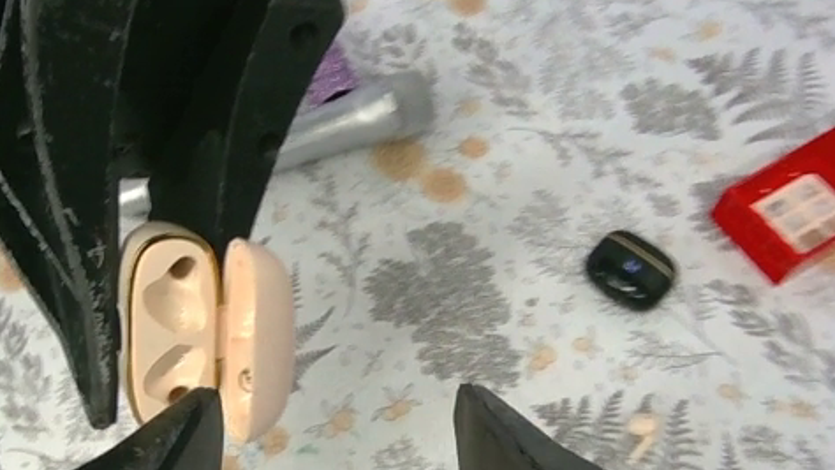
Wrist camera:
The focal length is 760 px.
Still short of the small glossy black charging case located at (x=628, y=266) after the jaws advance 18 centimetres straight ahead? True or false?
True
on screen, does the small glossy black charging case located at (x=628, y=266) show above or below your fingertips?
Above
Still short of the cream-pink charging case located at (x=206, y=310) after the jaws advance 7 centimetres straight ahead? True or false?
False
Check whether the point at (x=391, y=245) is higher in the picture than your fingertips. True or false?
True
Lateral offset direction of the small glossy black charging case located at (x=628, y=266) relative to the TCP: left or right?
Right
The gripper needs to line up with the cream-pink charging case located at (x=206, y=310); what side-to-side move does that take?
3.3 centimetres left
